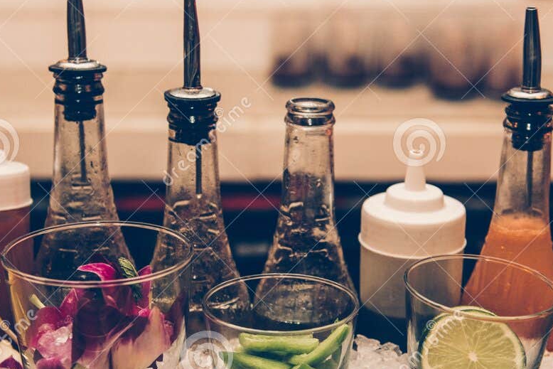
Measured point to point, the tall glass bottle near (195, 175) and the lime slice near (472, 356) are 18.3 centimeters apart.
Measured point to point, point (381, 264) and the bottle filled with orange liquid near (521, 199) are 8.4 centimeters apart.
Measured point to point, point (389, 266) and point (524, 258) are 7.8 centimeters apart.
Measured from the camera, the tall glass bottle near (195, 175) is 72.2 centimeters away.
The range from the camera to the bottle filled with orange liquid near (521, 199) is 72.2 centimeters.
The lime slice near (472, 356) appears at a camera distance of 66.3 centimeters.
